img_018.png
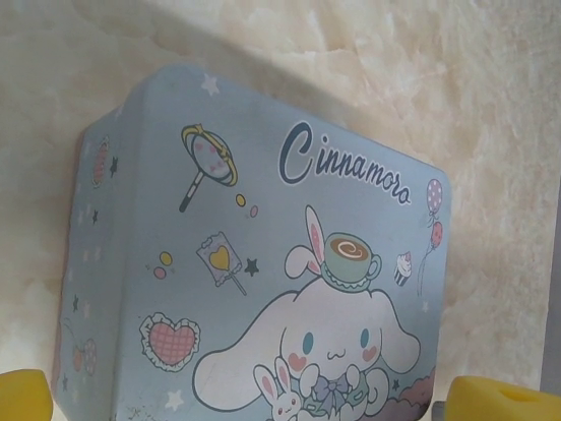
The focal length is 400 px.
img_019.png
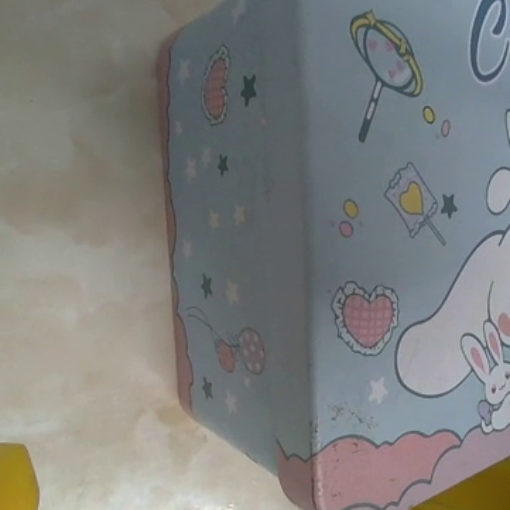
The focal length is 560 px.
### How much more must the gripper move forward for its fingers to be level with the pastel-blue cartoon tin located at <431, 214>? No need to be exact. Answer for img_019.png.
5 cm

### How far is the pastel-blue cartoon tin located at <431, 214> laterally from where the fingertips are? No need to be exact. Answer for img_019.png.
3 cm right

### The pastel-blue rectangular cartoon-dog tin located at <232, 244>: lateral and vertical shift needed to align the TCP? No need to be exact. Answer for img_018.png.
1 cm left, then 2 cm up

